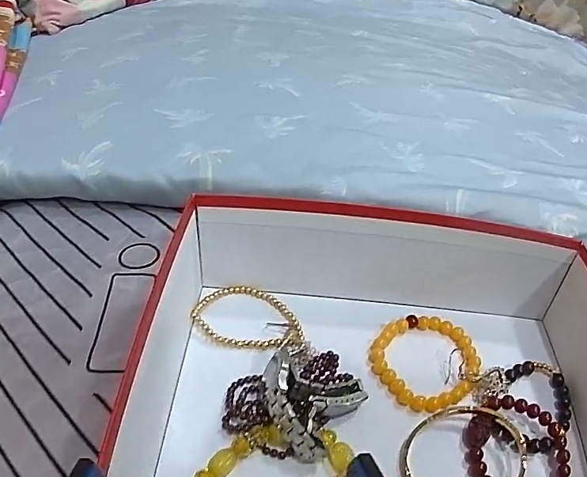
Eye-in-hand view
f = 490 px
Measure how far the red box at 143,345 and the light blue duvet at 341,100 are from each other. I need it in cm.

Somewhere around 34.6 cm.

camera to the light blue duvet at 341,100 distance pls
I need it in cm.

I'd estimate 45.4 cm.

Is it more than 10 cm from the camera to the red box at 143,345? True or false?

True

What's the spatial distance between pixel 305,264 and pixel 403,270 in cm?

Roughly 5.6 cm.

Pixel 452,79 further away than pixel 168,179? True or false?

True

